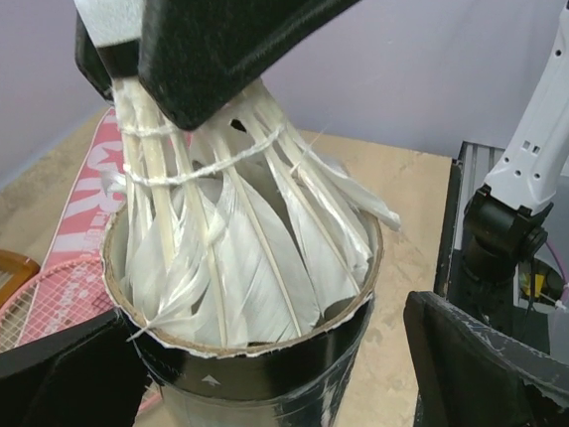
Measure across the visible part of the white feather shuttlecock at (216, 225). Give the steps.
Actual size ≈ 5.2 cm
Endpoints: (137, 248), (360, 185)
Size in pixels = √((360 - 137)² + (248 - 185)²) = 232 px
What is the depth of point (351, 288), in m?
0.095
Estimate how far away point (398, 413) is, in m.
0.455
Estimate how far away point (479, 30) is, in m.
0.645
